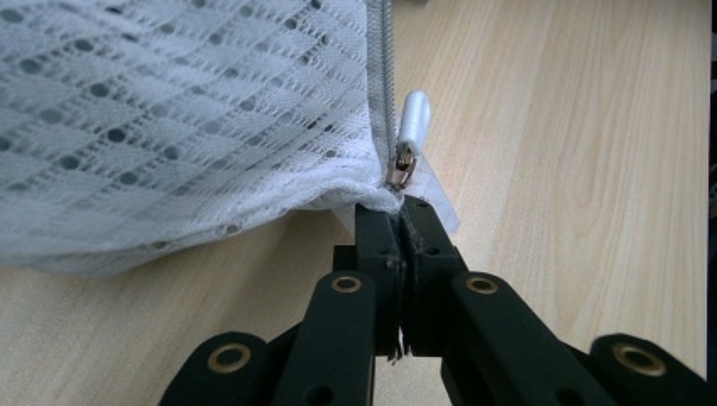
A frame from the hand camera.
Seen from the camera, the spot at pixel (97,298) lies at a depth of 100 millimeters.
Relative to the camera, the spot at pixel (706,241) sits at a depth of 171 millimeters.
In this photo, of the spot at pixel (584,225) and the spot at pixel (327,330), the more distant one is the spot at pixel (584,225).
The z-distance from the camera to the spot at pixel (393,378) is 115 millimeters.
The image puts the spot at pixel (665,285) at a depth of 156 millimeters.
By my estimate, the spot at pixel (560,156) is 161 millimeters from the camera.
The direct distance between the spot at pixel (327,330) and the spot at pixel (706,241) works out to 202 millimeters.
